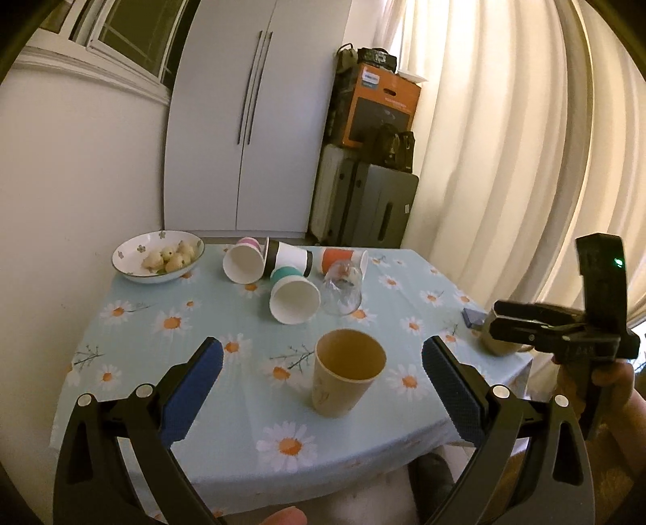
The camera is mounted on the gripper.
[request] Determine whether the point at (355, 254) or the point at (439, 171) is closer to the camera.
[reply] point at (355, 254)
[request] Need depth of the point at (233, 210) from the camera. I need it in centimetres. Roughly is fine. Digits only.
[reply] 152
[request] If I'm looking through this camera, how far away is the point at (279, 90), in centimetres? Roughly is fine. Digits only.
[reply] 122
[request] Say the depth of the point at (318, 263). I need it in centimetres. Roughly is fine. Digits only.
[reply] 54
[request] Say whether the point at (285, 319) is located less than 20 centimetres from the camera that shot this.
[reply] nope
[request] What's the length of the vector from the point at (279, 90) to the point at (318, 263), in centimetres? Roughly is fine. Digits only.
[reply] 131
